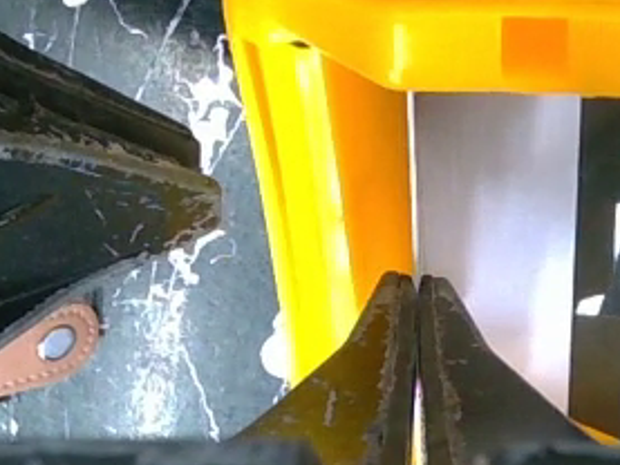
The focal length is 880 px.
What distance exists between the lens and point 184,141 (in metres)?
0.170

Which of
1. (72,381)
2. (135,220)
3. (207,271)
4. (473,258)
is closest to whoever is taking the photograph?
(135,220)

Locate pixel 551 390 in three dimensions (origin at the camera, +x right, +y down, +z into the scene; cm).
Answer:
(5.0, 3.3, 17.8)

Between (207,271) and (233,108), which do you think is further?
(207,271)

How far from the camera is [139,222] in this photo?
0.148 m

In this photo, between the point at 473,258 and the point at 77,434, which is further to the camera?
the point at 77,434

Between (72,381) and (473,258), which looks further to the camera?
(72,381)

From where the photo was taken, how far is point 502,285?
6.69 inches

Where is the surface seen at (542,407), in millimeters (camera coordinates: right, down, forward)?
(24, 18, 89)

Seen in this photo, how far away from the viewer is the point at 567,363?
17.3cm

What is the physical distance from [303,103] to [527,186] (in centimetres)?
4.5

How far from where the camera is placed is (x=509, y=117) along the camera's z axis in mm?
153

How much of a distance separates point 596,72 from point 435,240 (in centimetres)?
8.5

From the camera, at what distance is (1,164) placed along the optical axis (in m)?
0.123

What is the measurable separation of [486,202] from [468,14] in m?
0.077

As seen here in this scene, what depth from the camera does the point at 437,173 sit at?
16.5 cm

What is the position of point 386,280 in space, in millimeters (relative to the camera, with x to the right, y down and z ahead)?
(12, 8, 139)

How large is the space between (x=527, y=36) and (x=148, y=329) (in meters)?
0.168

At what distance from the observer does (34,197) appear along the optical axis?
0.133 meters

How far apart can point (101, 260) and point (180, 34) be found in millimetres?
61

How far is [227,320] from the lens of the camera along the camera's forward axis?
228mm

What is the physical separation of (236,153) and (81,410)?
4.05 inches

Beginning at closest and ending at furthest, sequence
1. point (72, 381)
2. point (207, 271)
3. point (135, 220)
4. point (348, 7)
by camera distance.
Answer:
point (348, 7) < point (135, 220) < point (207, 271) < point (72, 381)
